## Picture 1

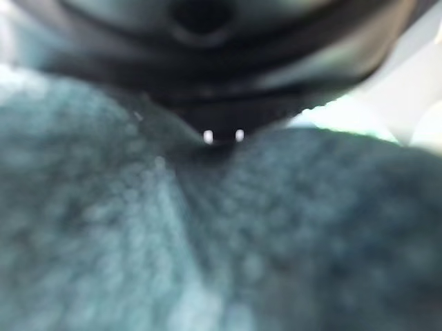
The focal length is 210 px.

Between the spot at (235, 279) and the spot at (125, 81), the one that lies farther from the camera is the spot at (125, 81).
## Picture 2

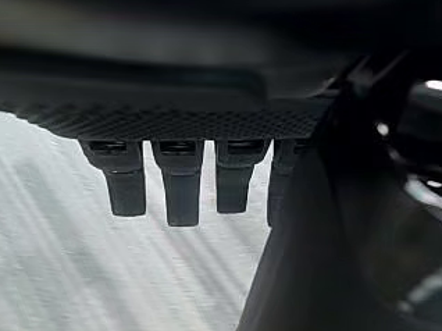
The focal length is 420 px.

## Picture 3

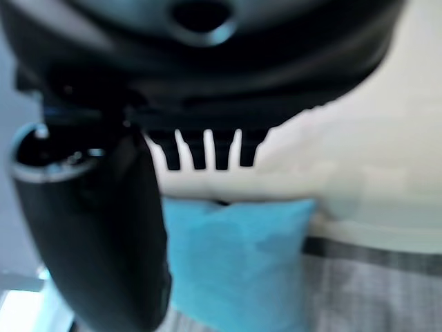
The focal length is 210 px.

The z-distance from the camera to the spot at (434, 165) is 23.2cm.
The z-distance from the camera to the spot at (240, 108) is 6.5cm.
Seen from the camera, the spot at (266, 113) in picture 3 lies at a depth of 7.0cm.
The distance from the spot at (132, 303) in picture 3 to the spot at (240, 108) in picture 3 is 7.4cm.
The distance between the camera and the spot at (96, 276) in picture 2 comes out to 54.8cm.
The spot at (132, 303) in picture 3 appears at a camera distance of 7.1cm.
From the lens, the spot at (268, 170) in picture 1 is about 4.0cm away.
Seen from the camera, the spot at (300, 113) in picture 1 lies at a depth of 8.6cm.
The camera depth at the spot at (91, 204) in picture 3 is 5.1cm.
